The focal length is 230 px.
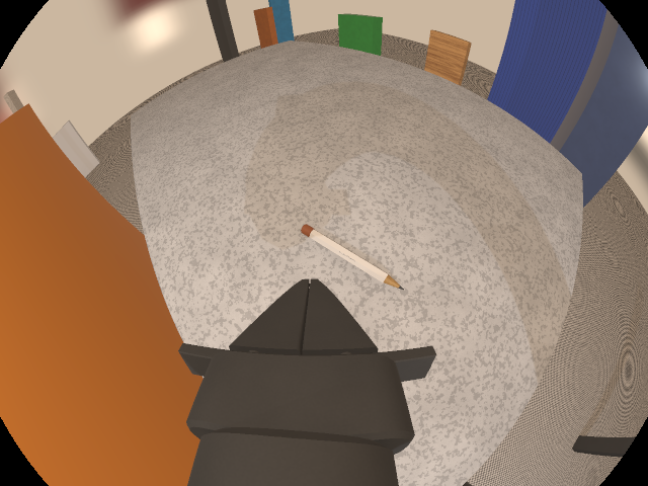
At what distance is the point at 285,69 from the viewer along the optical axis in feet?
1.694

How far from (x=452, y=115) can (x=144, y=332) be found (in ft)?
3.194

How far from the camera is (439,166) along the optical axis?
28.1 cm

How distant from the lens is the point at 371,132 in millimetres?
324

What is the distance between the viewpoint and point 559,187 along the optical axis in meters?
0.259

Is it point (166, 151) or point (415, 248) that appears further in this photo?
point (166, 151)

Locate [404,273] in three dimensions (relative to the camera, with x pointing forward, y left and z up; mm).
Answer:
(211, -78, -30)

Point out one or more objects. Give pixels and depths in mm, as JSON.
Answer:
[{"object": "pencil", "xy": [349, 256], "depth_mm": 213}]

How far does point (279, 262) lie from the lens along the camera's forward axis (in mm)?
226

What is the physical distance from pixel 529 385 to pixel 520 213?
225mm

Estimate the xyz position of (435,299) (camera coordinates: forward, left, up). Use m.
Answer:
(0.196, -0.107, -0.054)

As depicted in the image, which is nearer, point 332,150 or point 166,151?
point 332,150

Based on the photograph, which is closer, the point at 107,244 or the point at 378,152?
the point at 378,152

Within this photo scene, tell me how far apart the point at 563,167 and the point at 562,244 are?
264 millimetres

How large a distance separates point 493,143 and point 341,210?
33.4 centimetres

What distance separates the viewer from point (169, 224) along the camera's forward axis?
263 millimetres

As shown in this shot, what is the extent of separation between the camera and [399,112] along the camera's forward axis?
1.164 feet

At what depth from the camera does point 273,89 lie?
1.438 feet
